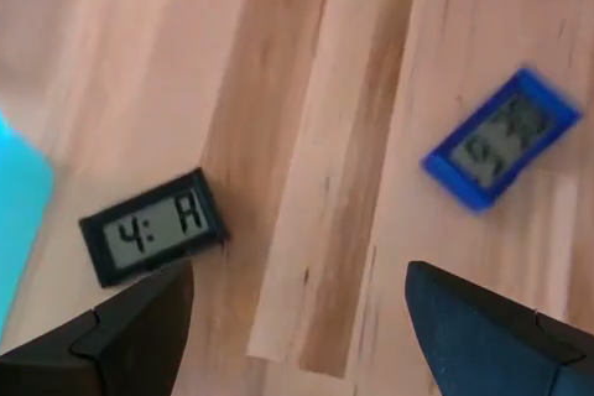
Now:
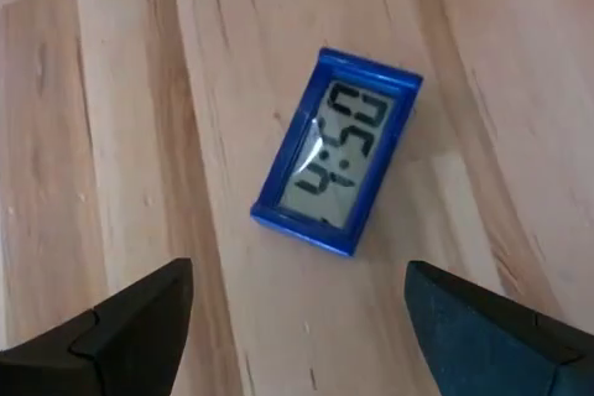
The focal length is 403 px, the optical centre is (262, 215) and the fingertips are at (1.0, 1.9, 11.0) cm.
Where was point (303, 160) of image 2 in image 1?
[476, 135]
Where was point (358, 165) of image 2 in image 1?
[511, 155]
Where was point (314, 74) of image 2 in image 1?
[508, 84]
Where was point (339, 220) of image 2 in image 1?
[487, 184]
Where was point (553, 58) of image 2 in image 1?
out of view
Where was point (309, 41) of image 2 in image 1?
[506, 58]
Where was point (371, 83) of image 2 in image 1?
[542, 106]
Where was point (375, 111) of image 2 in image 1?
[536, 126]
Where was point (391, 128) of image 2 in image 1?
[542, 141]
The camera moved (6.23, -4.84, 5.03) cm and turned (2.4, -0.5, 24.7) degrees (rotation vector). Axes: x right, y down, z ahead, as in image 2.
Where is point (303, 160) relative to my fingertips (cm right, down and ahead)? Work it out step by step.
In image 1: (476, 135)
Lens distortion: small
With the camera's turn undone = (476, 135) rotated by (-2.4, 0.5, -24.7) degrees = (429, 70)
Shift in x = 429 - 303 = 126 px
Pixels from centre = 429 - 262 = 167 px
Depth = (focal length × move right - pixels from centre × move ahead) / shift = (403 × 6.23 - 167 × 5.03) / 126 = (2510.69 - 840.01) / 126 = 1670.68 / 126 = 13.3 cm
Right of the camera = (x - centre x) × depth / focal length = (303 - 262) × 13.3 / 403 = 1.4 cm
Down from the camera = (y - centre y) × depth / focal length = (160 - 215) × 13.3 / 403 = -1.8 cm
From the fingertips = (right, down, depth) - fingertips = (1.4, -1.8, 13.3) - (1.0, 1.9, 11.0) = (0.4, -3.7, 2.3) cm
Is that point where the fingertips would close? no
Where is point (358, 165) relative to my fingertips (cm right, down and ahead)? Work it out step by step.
In image 1: (511, 155)
Lens distortion: small
With the camera's turn undone = (511, 155) rotated by (-2.4, 0.5, -24.7) degrees = (469, 73)
Shift in x = 469 - 358 = 111 px
Pixels from centre = 469 - 262 = 207 px
Depth = (focal length × move right - pixels from centre × move ahead) / shift = (403 × 6.23 - 207 × 5.03) / 111 = (2510.69 - 1041.21) / 111 = 1469.48 / 111 = 13.2 cm
Right of the camera = (x - centre x) × depth / focal length = (358 - 262) × 13.2 / 403 = 3.1 cm
Down from the camera = (y - centre y) × depth / focal length = (165 - 215) × 13.2 / 403 = -1.6 cm
From the fingertips = (right, down, depth) - fingertips = (3.1, -1.6, 13.2) - (1.0, 1.9, 11.0) = (2.1, -3.5, 2.2) cm
Is that point where the fingertips would close? no
